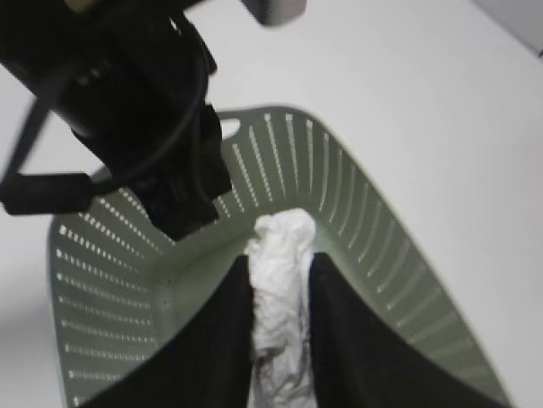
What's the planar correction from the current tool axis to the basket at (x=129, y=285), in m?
You'd move 0.094 metres to the left and 0.090 metres down.

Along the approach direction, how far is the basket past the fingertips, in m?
0.132 metres.

